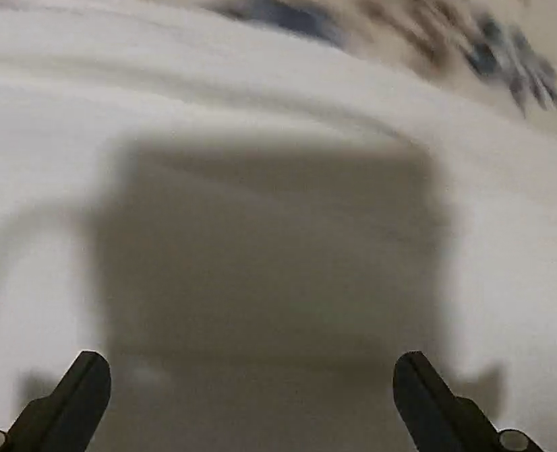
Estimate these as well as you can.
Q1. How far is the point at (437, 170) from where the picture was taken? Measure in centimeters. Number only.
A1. 15.0

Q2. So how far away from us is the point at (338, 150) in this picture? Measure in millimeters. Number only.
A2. 147

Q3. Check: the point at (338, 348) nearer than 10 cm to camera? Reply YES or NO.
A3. NO

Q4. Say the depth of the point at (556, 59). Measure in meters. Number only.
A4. 0.180

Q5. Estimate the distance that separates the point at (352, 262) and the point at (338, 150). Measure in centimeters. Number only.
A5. 4.0

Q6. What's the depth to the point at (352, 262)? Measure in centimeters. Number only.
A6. 14.1

